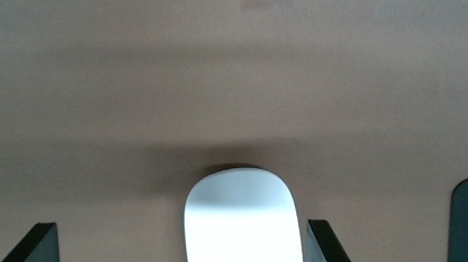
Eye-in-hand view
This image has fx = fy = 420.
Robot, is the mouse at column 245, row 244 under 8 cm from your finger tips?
Yes

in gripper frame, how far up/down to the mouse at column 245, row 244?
3.1 cm down

